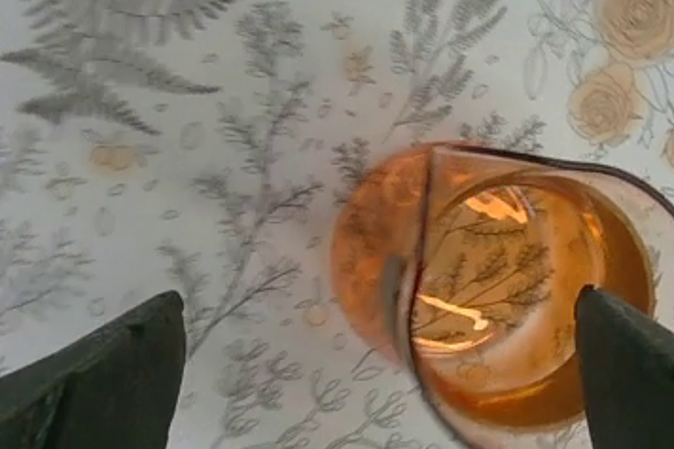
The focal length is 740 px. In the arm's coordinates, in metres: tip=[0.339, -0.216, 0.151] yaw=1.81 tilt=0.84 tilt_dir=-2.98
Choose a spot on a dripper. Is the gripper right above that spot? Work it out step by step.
Dripper: at (529, 309)
Going straight down, the gripper lands at: (351, 258)
Error right in the picture ≈ 0.071 m
Error up in the picture ≈ -0.021 m
Picture right, in the arm's axes = (cos(yaw), sin(yaw)) = (cos(1.81), sin(1.81)) = (-0.237, 0.972)
Picture up, in the arm's axes = (-sin(yaw), cos(yaw)) = (-0.972, -0.237)
Move = error right * picture right + error up * picture up = 0.071 * (-0.237, 0.972) + (-0.021) * (-0.972, -0.237) = (0.004, 0.074) m
Target = tip + move = (0.339, -0.216) + (0.004, 0.074) = (0.343, -0.142) m
Distance to move = sqrt(0.004^2 + 0.074^2) = 0.074 m
Lined up (within 0.02 m)? 0.074 >= 0.02, so no
